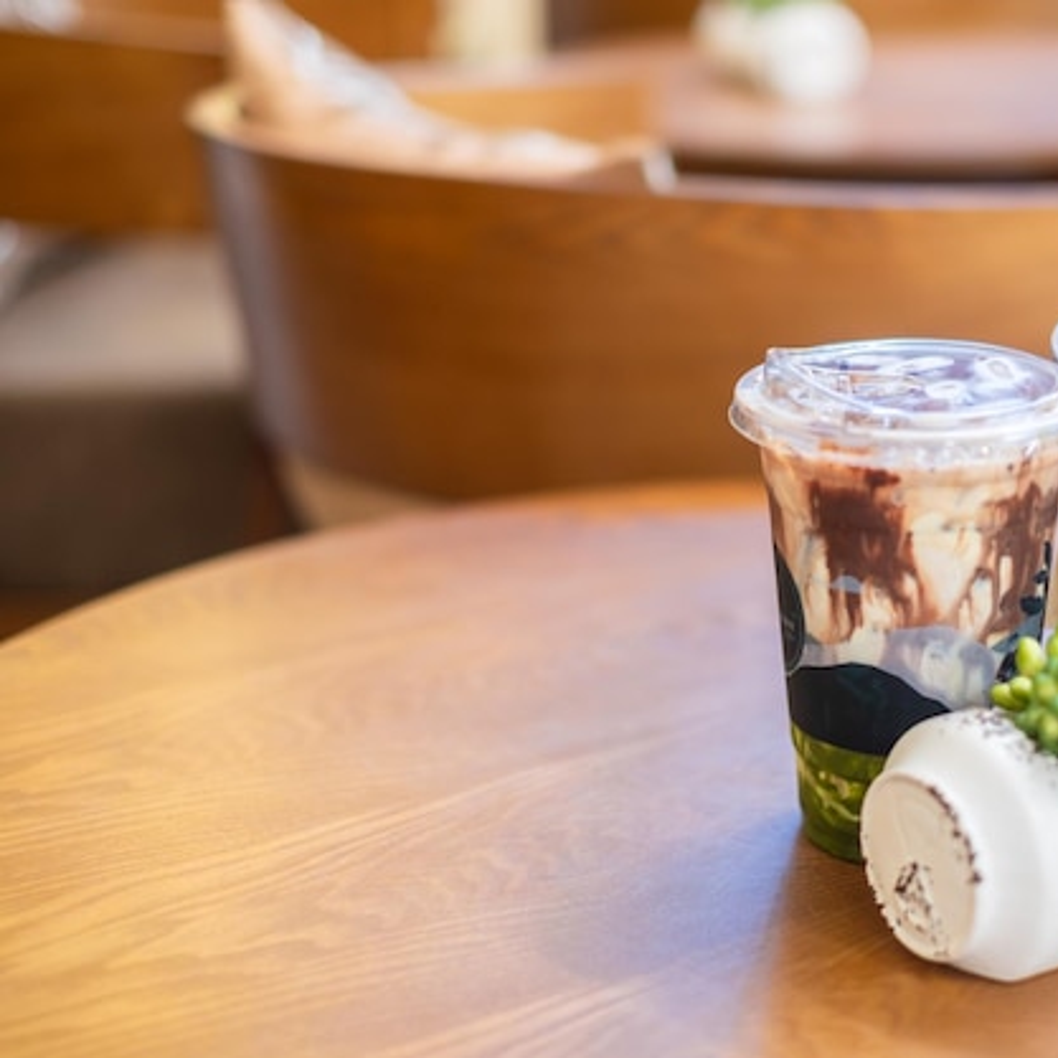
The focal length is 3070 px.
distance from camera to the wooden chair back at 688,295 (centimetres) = 142.7
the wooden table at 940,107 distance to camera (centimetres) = 229.6
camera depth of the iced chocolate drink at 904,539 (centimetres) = 84.2
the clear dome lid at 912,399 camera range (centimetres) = 85.2
